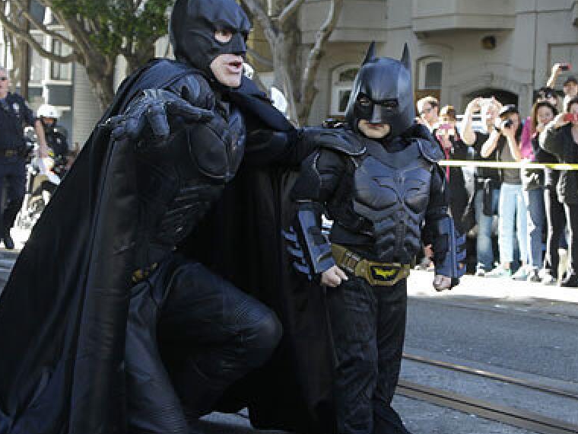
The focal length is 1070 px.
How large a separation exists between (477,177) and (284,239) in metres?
8.22

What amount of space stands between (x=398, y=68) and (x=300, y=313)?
111 cm

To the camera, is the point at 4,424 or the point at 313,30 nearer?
the point at 4,424

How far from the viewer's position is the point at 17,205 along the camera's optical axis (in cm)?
1302

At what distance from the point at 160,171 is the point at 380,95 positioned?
3.04ft

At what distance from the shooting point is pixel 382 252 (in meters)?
4.25

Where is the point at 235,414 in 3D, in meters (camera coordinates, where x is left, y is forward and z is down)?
(0.26, 5.14, 0.95)

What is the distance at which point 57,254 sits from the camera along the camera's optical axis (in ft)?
13.4

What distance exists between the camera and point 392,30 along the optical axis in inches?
1056

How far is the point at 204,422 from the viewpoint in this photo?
509 cm

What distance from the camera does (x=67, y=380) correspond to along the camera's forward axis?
150 inches

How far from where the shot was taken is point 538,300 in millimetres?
10200

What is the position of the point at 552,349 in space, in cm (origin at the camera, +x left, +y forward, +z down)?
(-183, 745, 92)

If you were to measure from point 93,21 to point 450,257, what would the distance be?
72.4 feet

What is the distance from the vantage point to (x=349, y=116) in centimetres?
442

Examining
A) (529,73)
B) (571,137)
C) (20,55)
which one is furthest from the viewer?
(20,55)

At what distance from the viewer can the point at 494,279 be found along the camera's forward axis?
11950mm

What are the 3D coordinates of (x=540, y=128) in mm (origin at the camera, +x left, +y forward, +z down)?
(-2757, 11787, -972)

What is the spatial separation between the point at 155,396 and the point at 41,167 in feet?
43.2

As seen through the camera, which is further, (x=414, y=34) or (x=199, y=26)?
(x=414, y=34)

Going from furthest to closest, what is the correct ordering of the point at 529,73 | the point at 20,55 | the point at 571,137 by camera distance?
the point at 20,55 → the point at 529,73 → the point at 571,137

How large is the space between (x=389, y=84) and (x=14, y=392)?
6.18 feet

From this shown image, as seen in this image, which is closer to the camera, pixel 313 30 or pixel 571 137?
pixel 571 137
